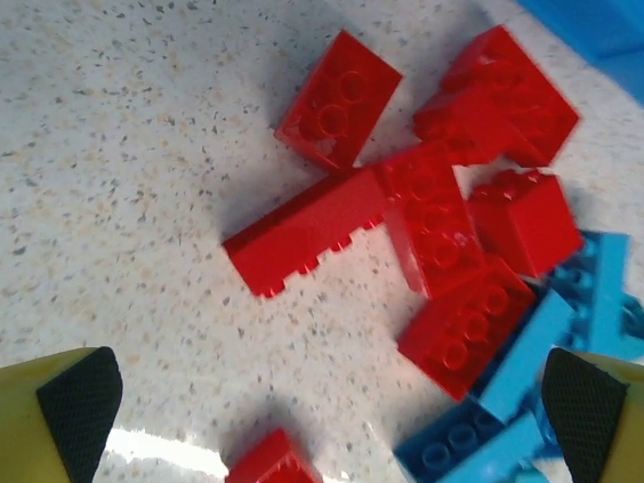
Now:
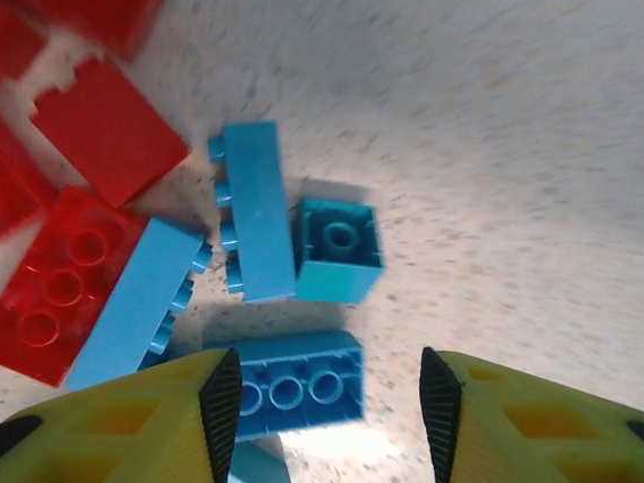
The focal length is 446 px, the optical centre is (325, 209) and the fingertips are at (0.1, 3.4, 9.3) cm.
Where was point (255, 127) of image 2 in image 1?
[619, 236]
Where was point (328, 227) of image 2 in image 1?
[620, 310]
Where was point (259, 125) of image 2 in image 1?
[621, 235]
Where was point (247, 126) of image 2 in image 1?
[616, 235]
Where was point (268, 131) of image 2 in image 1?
[624, 240]
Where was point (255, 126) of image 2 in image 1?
[619, 235]
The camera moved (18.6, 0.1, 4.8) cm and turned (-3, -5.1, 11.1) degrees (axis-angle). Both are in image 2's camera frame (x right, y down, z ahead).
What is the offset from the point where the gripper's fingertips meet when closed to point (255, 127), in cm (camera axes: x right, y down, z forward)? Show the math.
In image 1: (619, 236)
Lens distortion: small
Without the rotation = (619, 236) rotated by (3, 5.1, -11.1) degrees = (677, 149)
Disparity in x = 677 - 255 = 422 px
Pixels from centre = 677 - 325 = 352 px
Depth = (focal length × move right - pixels from centre × move ahead) / disparity = (446 × 18.6 - 352 × 4.8) / 422 = (8295.6 - 1689.6) / 422 = 6606 / 422 = 15.7 cm
Right of the camera = (x - centre x) × depth / focal length = (255 - 325) × 15.7 / 446 = -2.5 cm
Down from the camera = (y - centre y) × depth / focal length = (127 - 209) × 15.7 / 446 = -2.9 cm
From the fingertips = (right, down, depth) - fingertips = (-2.5, -2.9, 15.7) - (0.1, 3.4, 9.3) = (-2.6, -6.3, 6.4) cm
Is that point where the fingertips would close? no
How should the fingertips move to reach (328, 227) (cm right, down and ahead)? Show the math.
In image 1: (620, 310)
Lens distortion: small
Without the rotation = (620, 310) rotated by (3, 5.1, -11.1) degrees = (691, 226)
Disparity in x = 691 - 328 = 363 px
Pixels from centre = 691 - 325 = 366 px
Depth = (focal length × move right - pixels from centre × move ahead) / disparity = (446 × 18.6 - 366 × 4.8) / 363 = (8295.6 - 1756.8) / 363 = 6538.8 / 363 = 18.0 cm
Right of the camera = (x - centre x) × depth / focal length = (328 - 325) × 18.0 / 446 = 0.1 cm
Down from the camera = (y - centre y) × depth / focal length = (227 - 209) × 18.0 / 446 = 0.7 cm
From the fingertips = (right, down, depth) - fingertips = (0.1, 0.7, 18.0) - (0.1, 3.4, 9.3) = (0.0, -2.7, 8.7) cm
Is that point where the fingertips would close? no
